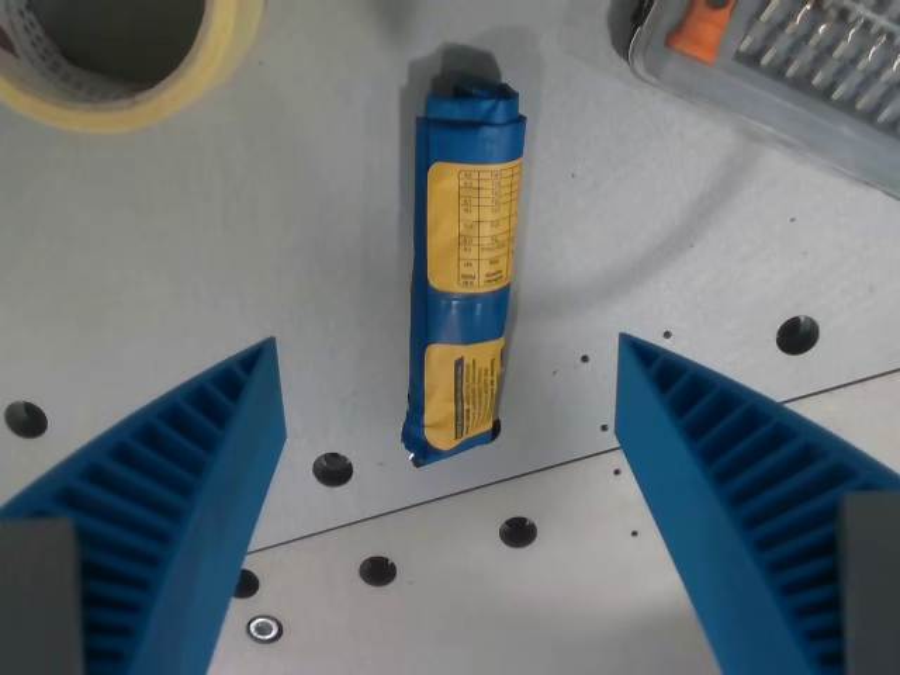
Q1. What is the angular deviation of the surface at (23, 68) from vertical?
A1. 1°

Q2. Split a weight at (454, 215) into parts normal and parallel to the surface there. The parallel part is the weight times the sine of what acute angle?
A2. 14°

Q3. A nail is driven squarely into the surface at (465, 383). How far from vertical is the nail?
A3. 14°

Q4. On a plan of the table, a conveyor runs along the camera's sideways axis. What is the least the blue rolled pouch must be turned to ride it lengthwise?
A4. 88°

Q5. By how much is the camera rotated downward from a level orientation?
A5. 65°

